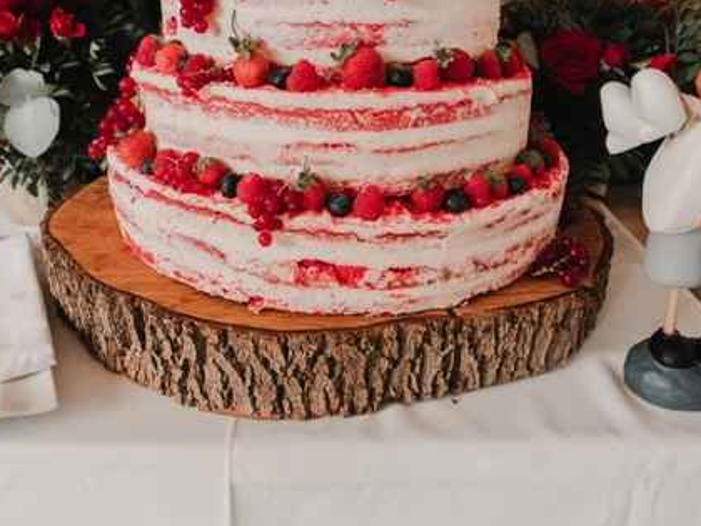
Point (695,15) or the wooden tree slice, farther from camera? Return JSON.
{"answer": "point (695,15)"}

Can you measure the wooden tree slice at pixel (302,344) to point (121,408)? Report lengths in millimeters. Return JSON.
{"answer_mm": 152}

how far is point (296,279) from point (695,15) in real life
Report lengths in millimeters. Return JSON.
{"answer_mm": 625}

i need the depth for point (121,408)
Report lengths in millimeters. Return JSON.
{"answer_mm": 630}

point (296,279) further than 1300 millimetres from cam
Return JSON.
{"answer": false}

